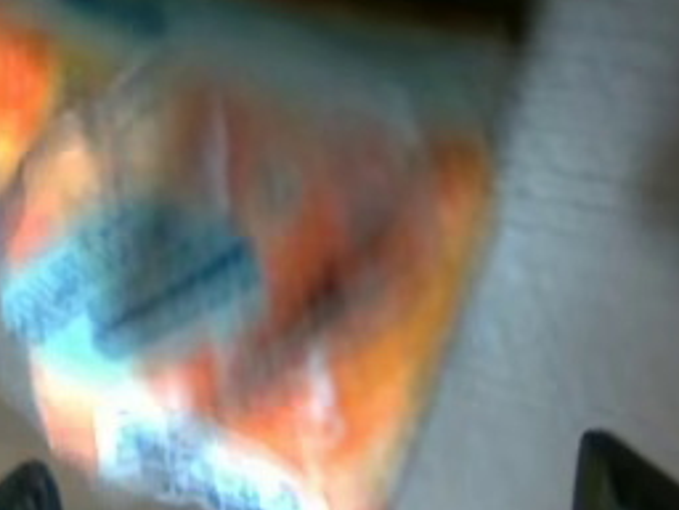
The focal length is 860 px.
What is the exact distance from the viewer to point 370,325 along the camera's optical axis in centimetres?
9.3

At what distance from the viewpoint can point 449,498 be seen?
0.499 feet

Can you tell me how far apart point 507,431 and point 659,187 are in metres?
0.05

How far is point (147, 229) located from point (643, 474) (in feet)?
0.18

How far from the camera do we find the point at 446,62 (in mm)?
90

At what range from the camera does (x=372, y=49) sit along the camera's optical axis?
0.09 m

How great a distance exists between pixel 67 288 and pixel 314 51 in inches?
1.44

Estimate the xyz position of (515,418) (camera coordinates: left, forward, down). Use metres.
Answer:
(-0.026, 0.133, 0.024)

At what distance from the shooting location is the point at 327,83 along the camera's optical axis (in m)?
0.08

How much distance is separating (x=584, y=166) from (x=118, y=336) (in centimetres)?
5.6

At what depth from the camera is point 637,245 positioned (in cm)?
10.6

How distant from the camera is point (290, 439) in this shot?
98mm

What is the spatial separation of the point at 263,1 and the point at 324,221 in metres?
0.03

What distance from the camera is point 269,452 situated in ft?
0.33

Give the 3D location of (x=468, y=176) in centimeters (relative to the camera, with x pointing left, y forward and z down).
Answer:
(-1.3, 8.9, -0.8)

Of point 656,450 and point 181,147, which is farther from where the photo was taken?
point 656,450

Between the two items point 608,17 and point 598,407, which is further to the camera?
point 598,407

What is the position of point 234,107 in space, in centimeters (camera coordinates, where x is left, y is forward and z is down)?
(1.0, 8.4, -1.5)

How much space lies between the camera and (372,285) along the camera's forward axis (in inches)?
3.56

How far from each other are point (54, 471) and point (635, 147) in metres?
0.14

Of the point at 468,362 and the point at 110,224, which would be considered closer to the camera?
the point at 110,224
